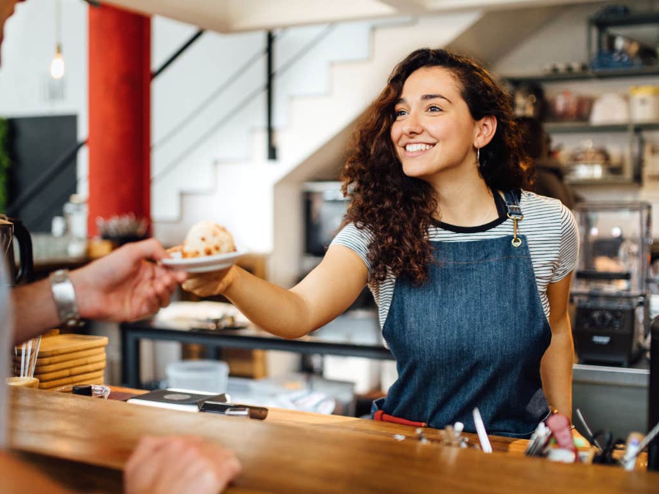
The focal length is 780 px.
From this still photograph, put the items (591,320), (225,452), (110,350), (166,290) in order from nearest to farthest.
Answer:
(225,452), (166,290), (591,320), (110,350)

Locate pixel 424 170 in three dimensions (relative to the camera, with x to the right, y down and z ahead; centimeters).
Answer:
(23, -18, 189)

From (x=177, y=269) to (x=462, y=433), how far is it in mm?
705

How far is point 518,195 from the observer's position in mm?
1978

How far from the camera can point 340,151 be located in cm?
581

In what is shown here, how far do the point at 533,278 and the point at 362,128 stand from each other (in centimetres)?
61

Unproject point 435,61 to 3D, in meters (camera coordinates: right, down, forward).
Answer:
(0.27, -0.47, 1.98)

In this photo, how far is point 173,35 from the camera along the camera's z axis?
7.00 metres

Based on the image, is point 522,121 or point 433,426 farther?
point 522,121

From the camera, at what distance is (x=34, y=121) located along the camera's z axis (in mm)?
9143

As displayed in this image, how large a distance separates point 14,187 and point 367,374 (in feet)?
19.3

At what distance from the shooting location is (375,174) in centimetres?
204

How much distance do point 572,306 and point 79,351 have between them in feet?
8.52

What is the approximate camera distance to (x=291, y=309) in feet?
5.49

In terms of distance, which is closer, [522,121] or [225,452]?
[225,452]

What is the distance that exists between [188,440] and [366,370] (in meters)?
4.36

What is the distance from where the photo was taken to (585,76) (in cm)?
594

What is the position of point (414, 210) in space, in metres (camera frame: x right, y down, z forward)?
(0.21, -0.09, 1.93)

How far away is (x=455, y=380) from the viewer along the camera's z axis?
1.79m

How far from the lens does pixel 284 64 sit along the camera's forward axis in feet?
18.7

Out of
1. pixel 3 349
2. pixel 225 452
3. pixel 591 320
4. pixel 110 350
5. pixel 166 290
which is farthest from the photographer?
pixel 110 350

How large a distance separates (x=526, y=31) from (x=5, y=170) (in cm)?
625

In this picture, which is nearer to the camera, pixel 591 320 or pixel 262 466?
pixel 262 466
